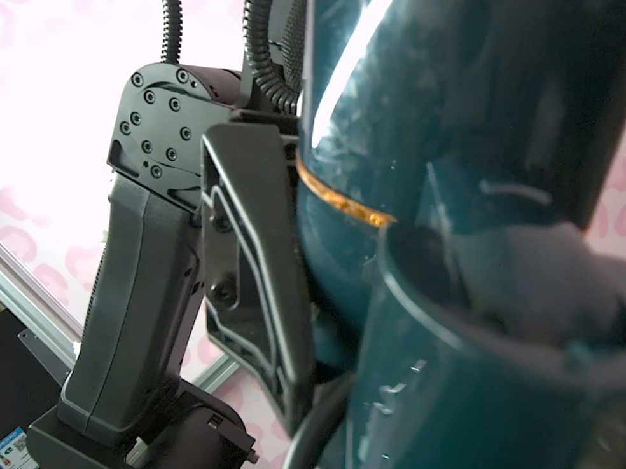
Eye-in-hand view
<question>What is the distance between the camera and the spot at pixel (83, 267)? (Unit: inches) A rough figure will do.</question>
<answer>27 in</answer>
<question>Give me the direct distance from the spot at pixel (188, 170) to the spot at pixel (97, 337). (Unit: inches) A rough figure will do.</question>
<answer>5 in</answer>
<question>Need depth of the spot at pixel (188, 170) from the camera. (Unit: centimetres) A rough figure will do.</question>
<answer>24 cm</answer>
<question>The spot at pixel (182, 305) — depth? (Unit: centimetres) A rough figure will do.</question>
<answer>30 cm</answer>
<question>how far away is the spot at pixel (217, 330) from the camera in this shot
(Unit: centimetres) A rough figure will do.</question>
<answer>14 cm</answer>
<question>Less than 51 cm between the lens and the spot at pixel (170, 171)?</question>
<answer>Yep</answer>
